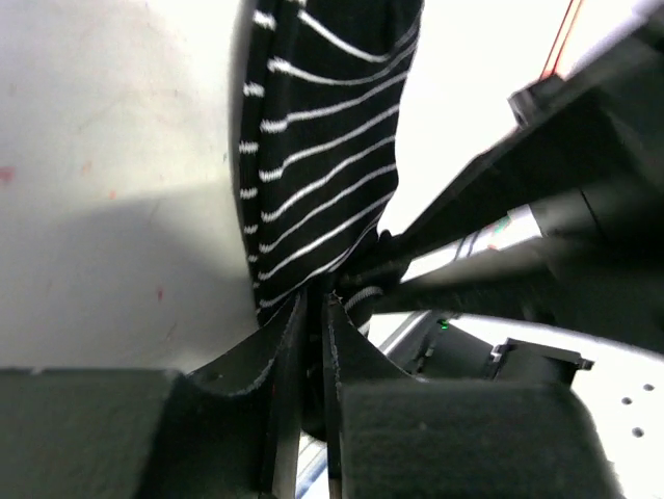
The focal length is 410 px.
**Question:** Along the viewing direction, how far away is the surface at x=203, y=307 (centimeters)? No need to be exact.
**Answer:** 11 centimetres.

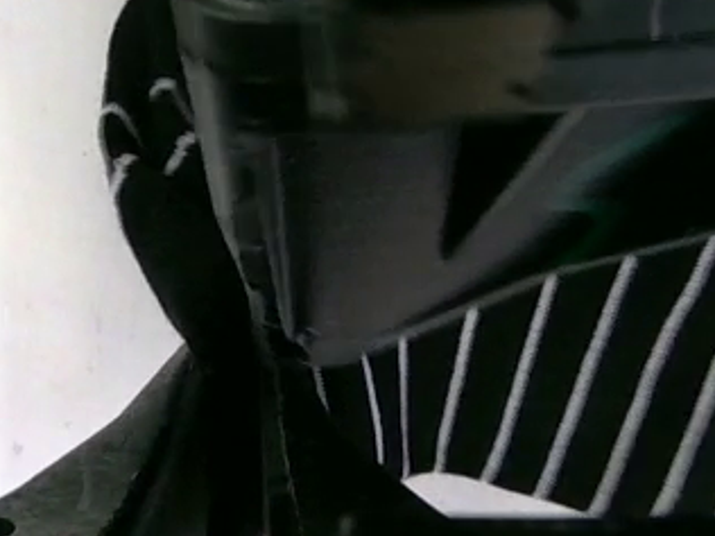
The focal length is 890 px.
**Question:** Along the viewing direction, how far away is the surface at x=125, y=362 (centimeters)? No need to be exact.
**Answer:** 17 centimetres.

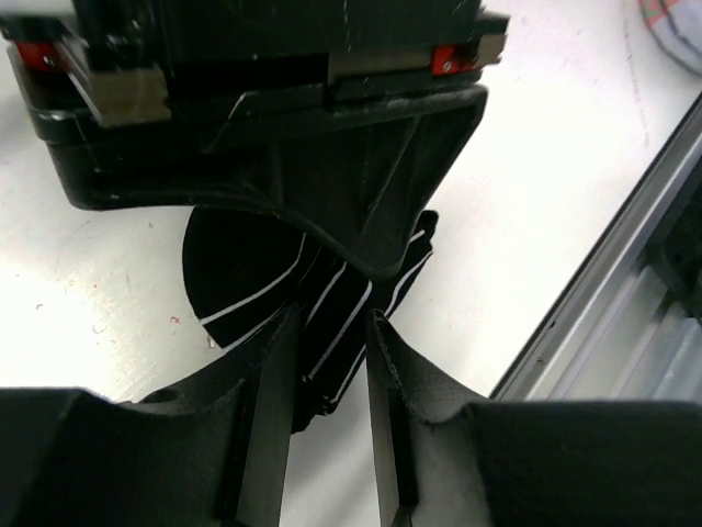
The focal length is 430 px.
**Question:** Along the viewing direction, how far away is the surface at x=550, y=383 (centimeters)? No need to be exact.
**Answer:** 21 centimetres.

